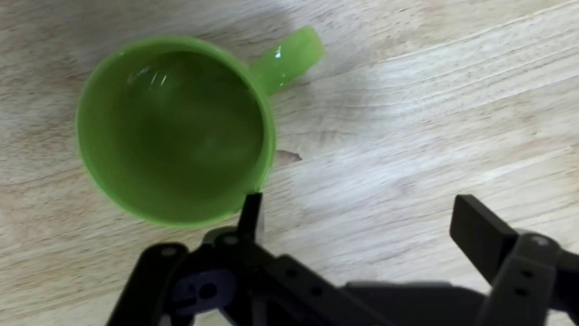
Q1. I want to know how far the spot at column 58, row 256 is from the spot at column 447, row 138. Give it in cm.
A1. Approximately 30.8 cm.

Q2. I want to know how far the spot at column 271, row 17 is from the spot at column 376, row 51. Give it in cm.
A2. Approximately 7.3 cm.

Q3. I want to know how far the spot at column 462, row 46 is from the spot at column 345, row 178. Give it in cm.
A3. Approximately 12.0 cm.

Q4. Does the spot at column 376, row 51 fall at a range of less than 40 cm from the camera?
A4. yes

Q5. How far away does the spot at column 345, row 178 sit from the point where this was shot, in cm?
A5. Estimated at 26.2 cm.

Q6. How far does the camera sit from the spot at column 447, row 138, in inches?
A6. The camera is 10.1 in from the spot at column 447, row 138.

